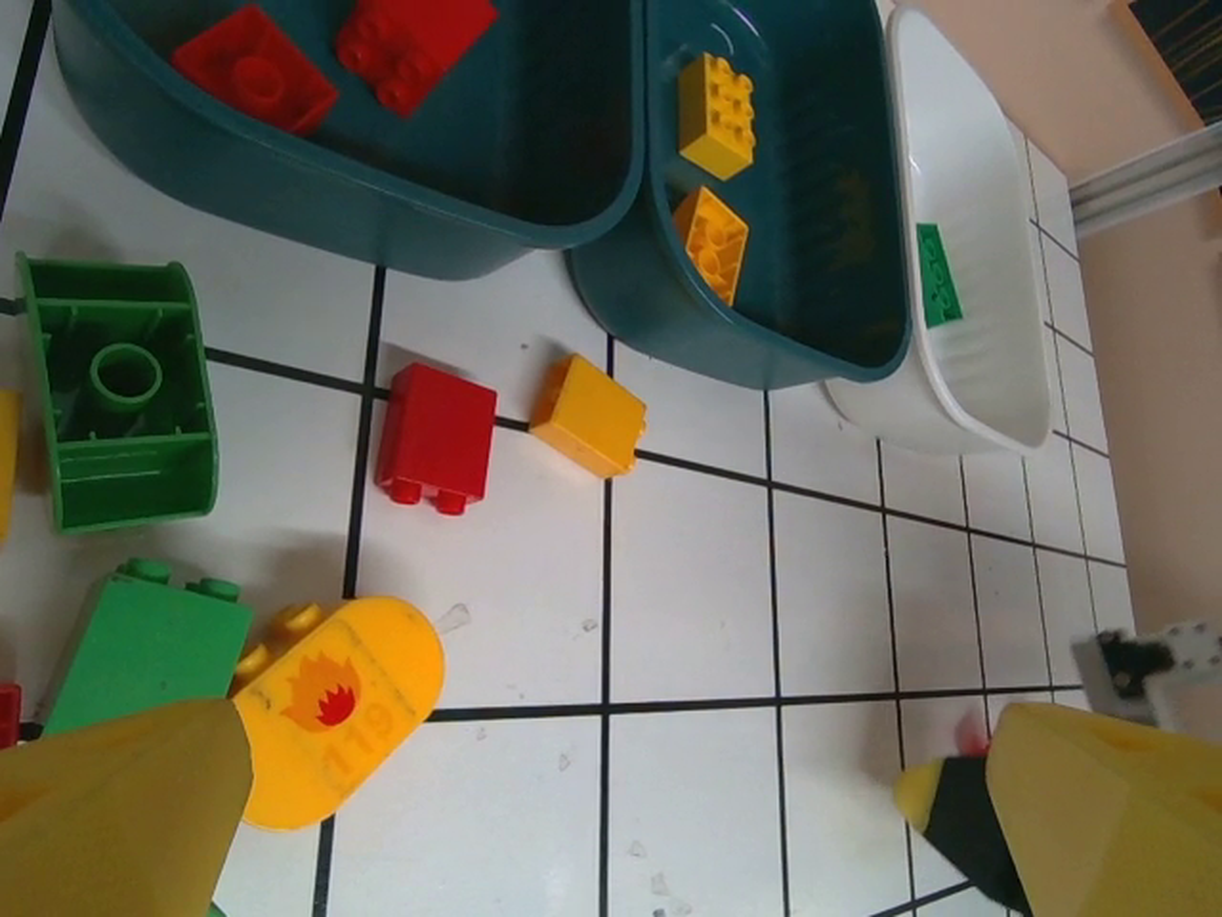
Shifting the red lego at pixel (434, 449) onto where the yellow lego at pixel (587, 415) is means going, along the camera's axes, 4.6 centimeters to the right, 1.3 centimeters up and 4.3 centimeters forward.
the green brick at pixel (155, 644) is the destination; in depth from the camera, the yellow lego at pixel (587, 415) goes closer
Measured against the green brick at pixel (155, 644), the yellow lego at pixel (587, 415) falls to the right in the image.
The yellow lego at pixel (587, 415) is the target; the vertical direction the green brick at pixel (155, 644) needs to travel in the image is up.
